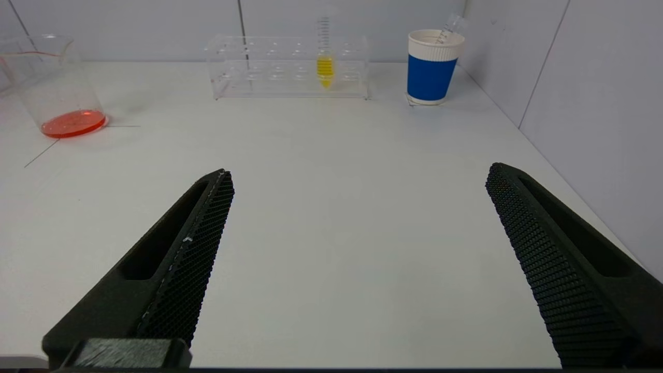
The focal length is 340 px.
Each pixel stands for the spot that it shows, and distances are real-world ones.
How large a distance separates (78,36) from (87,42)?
1.6 centimetres

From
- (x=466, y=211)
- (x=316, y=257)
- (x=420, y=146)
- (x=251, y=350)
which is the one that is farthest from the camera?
(x=420, y=146)

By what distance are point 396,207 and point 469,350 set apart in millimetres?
141

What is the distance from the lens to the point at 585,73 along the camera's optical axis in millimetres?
333

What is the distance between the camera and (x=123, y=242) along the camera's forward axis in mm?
287

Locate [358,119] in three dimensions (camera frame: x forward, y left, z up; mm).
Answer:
(466, -34, 99)

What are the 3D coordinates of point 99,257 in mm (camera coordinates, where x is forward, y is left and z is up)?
(272, 191, -54)

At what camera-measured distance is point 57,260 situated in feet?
0.89

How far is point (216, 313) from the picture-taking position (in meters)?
0.23

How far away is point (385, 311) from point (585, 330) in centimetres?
17.3

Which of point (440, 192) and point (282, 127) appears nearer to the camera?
point (440, 192)

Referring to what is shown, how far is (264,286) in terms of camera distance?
0.831 feet

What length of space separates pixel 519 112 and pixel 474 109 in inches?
2.55

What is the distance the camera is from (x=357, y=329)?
227mm

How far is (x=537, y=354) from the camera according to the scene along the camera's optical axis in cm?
21.4

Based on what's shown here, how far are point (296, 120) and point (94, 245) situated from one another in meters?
0.27

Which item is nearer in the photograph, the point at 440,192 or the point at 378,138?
the point at 440,192

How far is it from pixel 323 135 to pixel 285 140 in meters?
0.05

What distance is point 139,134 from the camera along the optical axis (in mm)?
429

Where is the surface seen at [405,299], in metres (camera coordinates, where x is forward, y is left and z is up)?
(0.246, -0.052, -0.079)

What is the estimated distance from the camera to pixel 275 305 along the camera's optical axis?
241mm

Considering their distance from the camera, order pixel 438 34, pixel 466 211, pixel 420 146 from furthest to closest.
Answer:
pixel 438 34 → pixel 420 146 → pixel 466 211

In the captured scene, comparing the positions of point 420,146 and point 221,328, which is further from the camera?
point 420,146
